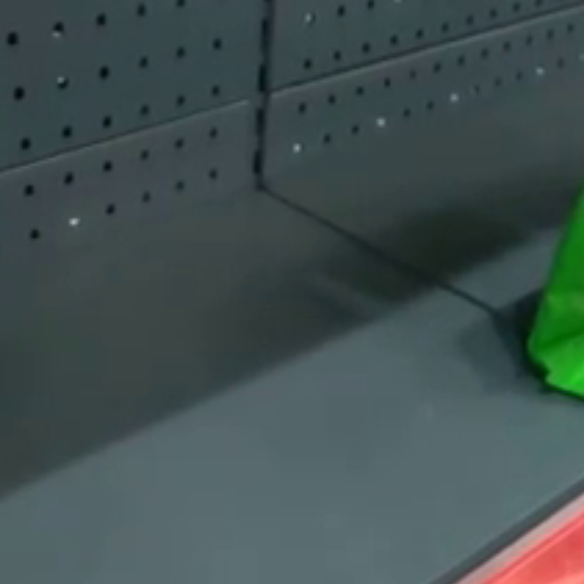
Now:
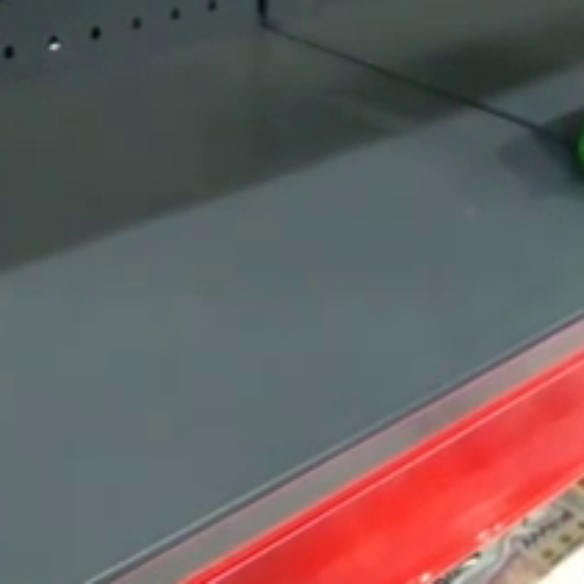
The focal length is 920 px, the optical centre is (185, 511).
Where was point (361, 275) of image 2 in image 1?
[337, 483]
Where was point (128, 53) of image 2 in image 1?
[138, 221]
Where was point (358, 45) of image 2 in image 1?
[342, 211]
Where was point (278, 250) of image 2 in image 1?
[268, 454]
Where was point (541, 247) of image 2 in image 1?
[488, 452]
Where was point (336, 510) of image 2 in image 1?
out of view
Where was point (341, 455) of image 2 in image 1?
out of view
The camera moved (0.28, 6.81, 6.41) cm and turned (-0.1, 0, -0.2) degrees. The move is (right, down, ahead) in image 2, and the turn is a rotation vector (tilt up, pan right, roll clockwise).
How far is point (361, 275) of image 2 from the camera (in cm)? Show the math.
Same point in image 1: (337, 483)
Lens distortion: small
Corrected for the turn = (337, 483) rotated by (0.1, 0, 0.2) degrees = (337, 482)
Parallax in y = 482 - 275 = 207 px
Pixels from centre = 482 - 511 = -29 px
Depth = (focal length × move down - pixels from centre × move ahead) / parallax = (920 × 6.81 - (-29) × 6.41) / 207 = (6265.2 - (-185.89)) / 207 = 6451.09 / 207 = 31.2 cm
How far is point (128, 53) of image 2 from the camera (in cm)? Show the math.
Same point in image 1: (138, 221)
Lens distortion: small
Corrected for the turn = (138, 221) rotated by (0.1, 0, 0.2) degrees = (139, 219)
Parallax in y = 219 - 53 = 166 px
Pixels from centre = 219 - 511 = -292 px
Depth = (focal length × move down - pixels from centre × move ahead) / parallax = (920 × 6.81 - (-292) × 6.41) / 166 = (6265.2 - (-1871.72)) / 166 = 8136.92 / 166 = 49.0 cm
